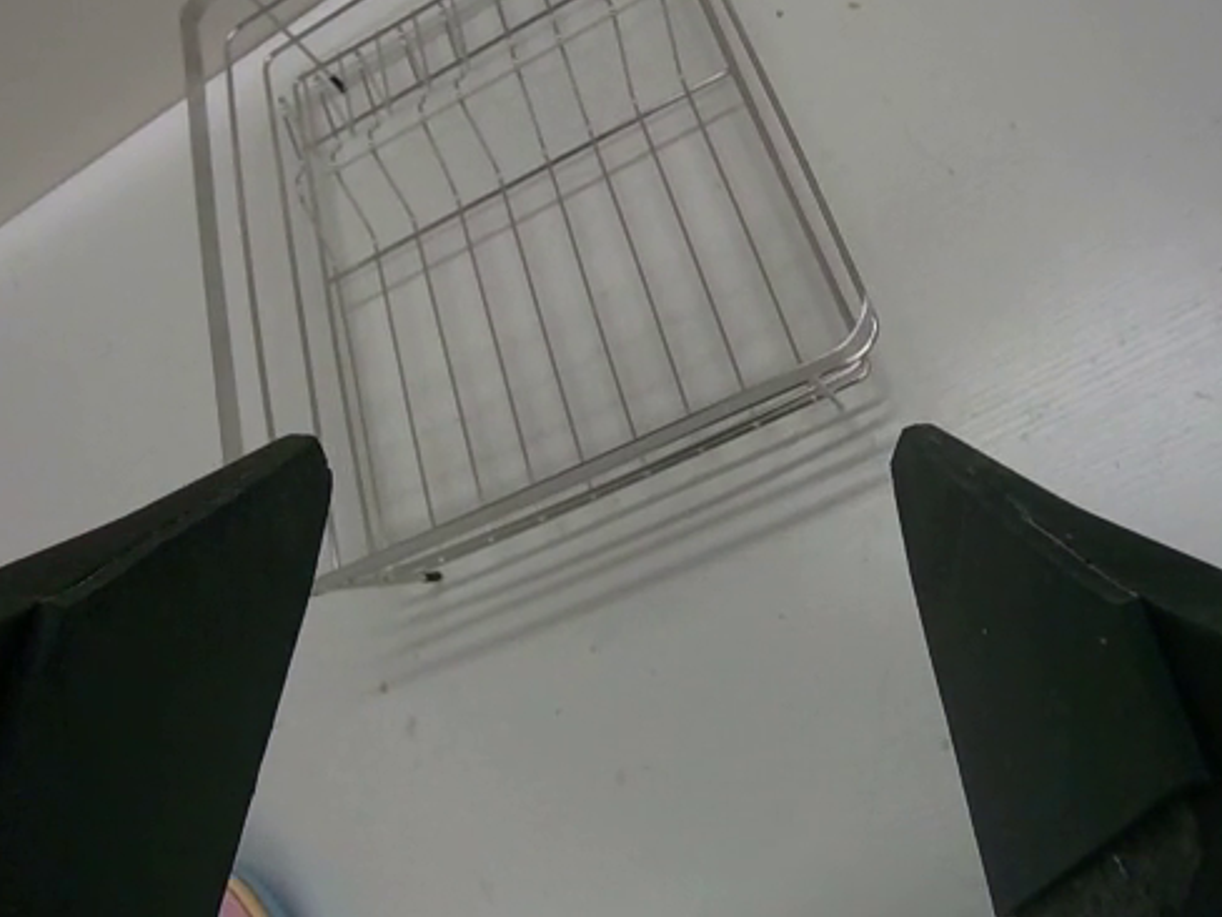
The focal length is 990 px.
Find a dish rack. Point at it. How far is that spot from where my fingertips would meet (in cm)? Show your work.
Where the fingertips would meet: pixel (608, 453), depth ≈ 14.9 cm
Dish rack: pixel (524, 249), depth ≈ 58.2 cm
Forward = object depth - fingertip depth = 58.2 - 14.9 = 43.3 cm
Right of the fingertips ≈ -6.5 cm
Down from the fingertips ≈ -6.4 cm
Straight-line distance = √(forward² + right² + down²) = √(43.3² + (-6.5)² + (-6.4)²) = 44.3 cm
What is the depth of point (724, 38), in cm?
57.3
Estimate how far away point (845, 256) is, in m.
0.496
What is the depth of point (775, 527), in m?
0.470
